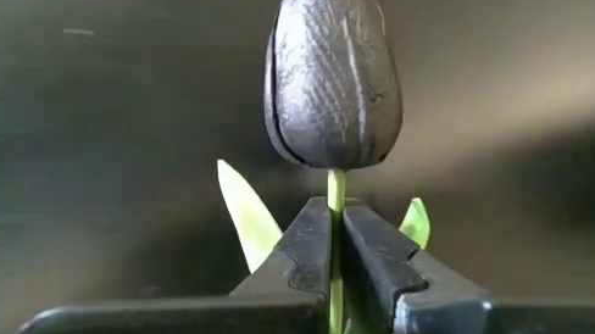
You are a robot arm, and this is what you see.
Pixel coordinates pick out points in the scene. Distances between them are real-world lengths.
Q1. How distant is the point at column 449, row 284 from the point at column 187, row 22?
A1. 110 millimetres

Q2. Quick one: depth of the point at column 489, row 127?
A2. 141 millimetres

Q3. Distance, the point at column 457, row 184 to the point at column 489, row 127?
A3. 24 millimetres

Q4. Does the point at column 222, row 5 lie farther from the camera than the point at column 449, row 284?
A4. Yes

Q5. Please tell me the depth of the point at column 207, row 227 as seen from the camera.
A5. 130 millimetres

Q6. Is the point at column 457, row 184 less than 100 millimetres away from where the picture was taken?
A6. No

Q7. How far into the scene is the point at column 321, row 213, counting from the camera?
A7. 92 millimetres

